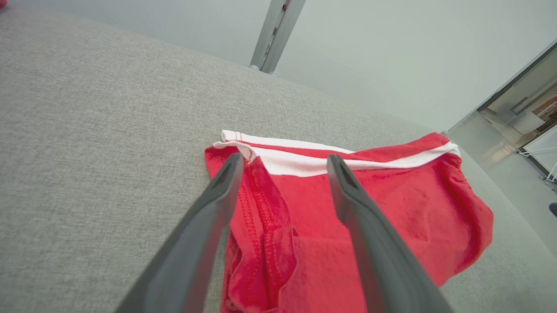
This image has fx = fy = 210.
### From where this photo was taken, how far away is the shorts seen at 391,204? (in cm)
roughly 23.2 centimetres

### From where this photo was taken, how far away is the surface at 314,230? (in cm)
roughly 17.6 centimetres

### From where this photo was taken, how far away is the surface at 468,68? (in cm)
roughly 76.6 centimetres

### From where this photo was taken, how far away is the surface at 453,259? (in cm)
roughly 21.5 centimetres

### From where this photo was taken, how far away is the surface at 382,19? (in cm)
roughly 59.1 centimetres

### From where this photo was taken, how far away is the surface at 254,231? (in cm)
roughly 15.1 centimetres

